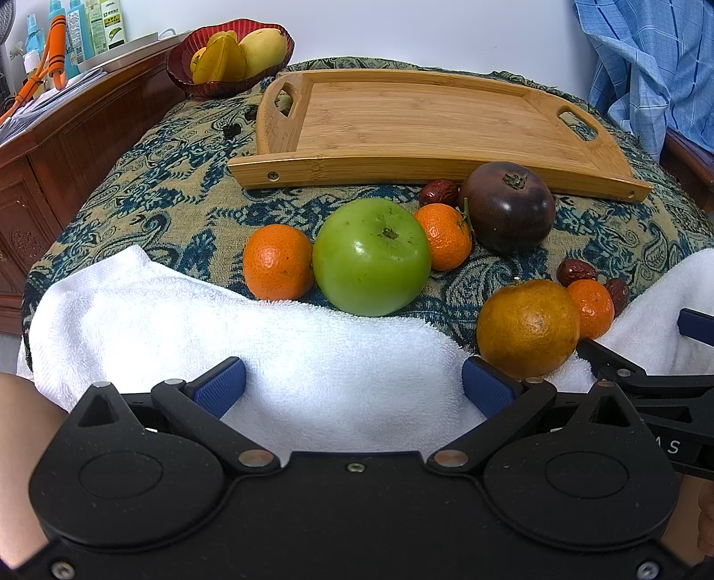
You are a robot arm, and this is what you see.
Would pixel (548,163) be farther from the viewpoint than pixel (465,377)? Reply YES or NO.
YES
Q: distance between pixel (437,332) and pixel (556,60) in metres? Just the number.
0.877
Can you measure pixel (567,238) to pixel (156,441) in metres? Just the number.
0.265
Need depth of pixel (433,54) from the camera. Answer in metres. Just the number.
0.626
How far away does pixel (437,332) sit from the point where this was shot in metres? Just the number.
0.160
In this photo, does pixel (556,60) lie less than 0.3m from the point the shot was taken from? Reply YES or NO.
NO
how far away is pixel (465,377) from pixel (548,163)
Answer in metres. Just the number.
0.194
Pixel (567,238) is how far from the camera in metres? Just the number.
0.213
